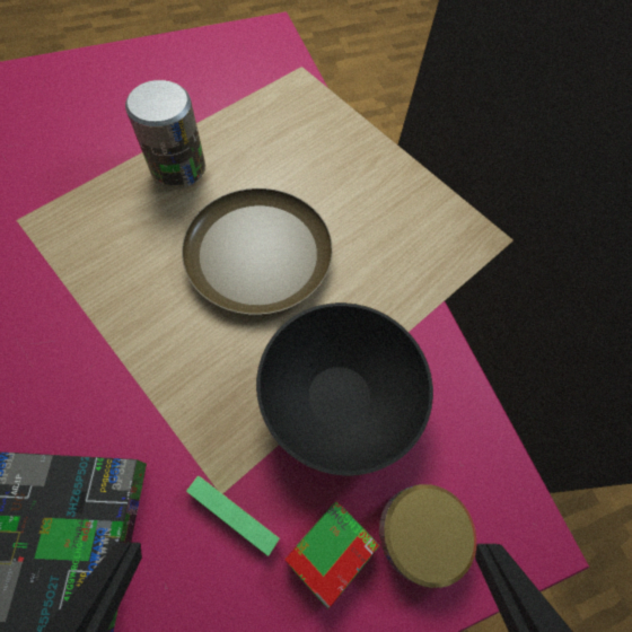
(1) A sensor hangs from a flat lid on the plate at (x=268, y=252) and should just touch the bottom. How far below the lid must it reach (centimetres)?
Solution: 1.4
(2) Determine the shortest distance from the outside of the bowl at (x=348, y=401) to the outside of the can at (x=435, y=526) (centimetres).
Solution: 3.2
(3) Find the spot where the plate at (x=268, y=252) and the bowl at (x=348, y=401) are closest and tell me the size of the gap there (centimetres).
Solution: 4.0
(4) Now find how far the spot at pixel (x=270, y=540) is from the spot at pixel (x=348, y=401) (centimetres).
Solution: 15.5
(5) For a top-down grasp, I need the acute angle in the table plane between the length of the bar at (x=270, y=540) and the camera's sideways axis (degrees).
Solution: 34
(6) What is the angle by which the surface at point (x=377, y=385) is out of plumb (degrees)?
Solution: 59
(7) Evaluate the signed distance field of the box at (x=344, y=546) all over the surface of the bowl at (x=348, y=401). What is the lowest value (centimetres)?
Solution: 2.9
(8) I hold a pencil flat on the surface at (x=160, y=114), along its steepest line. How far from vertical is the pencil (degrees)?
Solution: 89
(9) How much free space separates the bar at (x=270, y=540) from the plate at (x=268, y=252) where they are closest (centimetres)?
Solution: 17.6
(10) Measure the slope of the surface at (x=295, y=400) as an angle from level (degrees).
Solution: 34
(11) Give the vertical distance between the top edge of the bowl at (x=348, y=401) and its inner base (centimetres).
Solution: 5.6
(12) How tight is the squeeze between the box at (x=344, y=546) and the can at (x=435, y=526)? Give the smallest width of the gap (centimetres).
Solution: 0.5
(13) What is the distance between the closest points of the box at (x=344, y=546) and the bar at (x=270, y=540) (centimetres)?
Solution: 1.4
